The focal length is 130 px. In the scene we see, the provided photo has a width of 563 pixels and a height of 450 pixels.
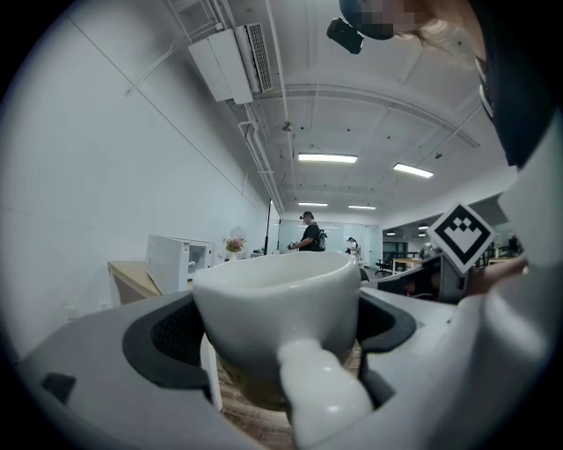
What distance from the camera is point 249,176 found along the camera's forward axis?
333.8cm

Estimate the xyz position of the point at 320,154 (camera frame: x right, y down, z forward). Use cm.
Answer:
(78.5, -141.5, 240.5)

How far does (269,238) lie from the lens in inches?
81.66

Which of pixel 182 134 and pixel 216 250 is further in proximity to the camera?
pixel 182 134

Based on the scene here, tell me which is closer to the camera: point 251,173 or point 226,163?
point 226,163

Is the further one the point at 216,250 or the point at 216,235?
the point at 216,235

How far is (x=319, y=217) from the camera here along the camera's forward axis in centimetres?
600.5

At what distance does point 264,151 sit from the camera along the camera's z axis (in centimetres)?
241.1

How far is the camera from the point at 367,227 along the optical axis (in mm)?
5683

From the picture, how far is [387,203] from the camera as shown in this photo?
5.464m

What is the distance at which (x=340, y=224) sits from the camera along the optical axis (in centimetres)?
584.0

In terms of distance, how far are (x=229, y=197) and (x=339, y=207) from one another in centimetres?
514.2

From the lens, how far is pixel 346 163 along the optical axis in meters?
3.830

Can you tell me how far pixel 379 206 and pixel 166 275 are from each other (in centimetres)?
752.6

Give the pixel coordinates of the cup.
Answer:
(277,317)

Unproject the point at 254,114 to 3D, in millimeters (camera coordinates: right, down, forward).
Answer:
(-428, -1784, 1755)

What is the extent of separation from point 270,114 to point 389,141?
3030 millimetres

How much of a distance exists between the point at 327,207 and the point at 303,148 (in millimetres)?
3361
